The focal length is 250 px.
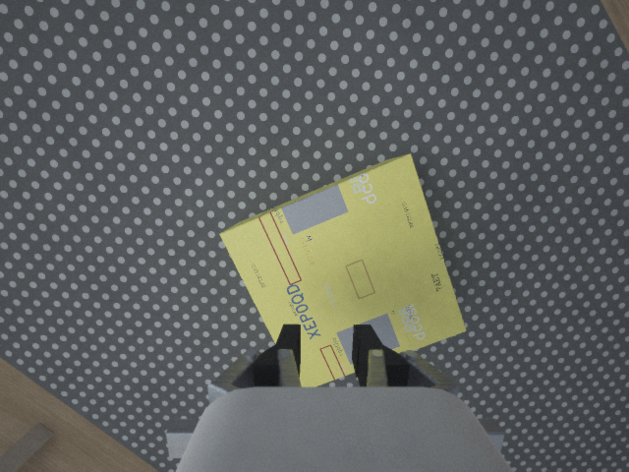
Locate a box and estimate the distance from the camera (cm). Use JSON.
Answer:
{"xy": [349, 267], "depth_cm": 20.2}

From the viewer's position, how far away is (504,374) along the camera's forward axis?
29.8 cm

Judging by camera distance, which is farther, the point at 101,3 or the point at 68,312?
the point at 68,312

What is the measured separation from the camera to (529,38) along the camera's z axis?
0.224 metres

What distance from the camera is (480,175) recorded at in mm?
248

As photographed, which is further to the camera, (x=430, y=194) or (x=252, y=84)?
(x=430, y=194)

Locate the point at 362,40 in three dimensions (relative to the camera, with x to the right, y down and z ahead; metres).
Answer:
(0.042, -0.170, 0.221)

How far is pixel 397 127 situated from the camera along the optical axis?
0.777 feet

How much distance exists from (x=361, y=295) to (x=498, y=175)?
0.184 meters

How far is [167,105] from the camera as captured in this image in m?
0.228

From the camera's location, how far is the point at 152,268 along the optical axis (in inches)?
10.26

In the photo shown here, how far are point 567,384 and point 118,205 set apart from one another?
0.540 meters

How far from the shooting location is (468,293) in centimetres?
27.5

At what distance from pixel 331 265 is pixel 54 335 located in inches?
12.42

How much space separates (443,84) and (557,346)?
318 mm

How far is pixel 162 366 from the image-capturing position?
0.936 feet

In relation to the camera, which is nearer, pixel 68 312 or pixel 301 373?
pixel 301 373

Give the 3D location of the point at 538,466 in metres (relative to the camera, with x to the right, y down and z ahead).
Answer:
(0.292, 0.301, 0.330)
